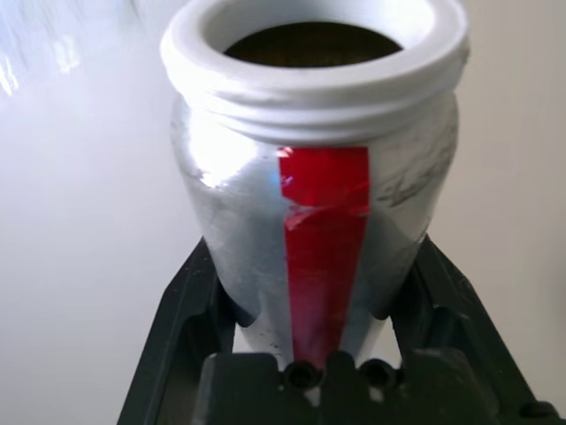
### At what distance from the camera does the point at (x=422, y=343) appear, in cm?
8.0 cm

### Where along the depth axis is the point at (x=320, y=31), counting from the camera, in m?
0.070 m

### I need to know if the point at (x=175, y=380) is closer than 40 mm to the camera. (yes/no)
no

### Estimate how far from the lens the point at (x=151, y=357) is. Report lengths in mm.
70 mm

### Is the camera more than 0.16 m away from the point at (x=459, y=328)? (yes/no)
no

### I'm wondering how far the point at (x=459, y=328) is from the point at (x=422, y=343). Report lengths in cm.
1.2 cm

